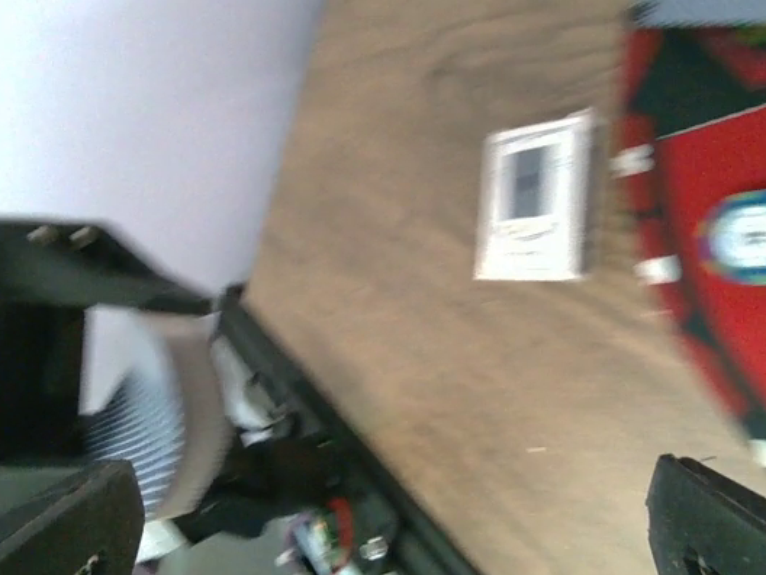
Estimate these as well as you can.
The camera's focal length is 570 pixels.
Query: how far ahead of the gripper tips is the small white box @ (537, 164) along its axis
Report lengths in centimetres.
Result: 25.0 cm
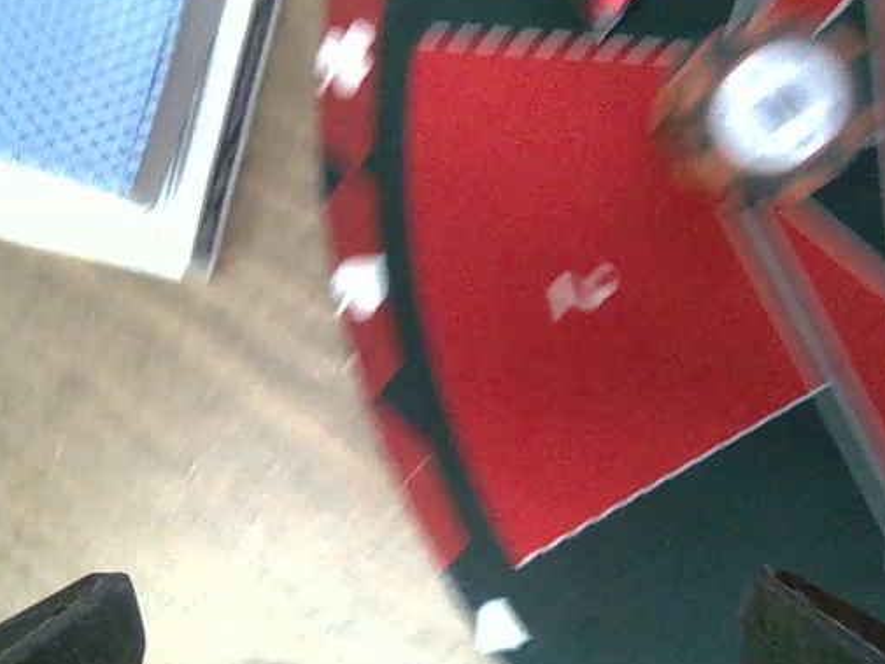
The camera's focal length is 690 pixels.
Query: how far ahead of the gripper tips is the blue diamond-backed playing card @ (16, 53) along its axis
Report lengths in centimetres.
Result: 8.5 cm
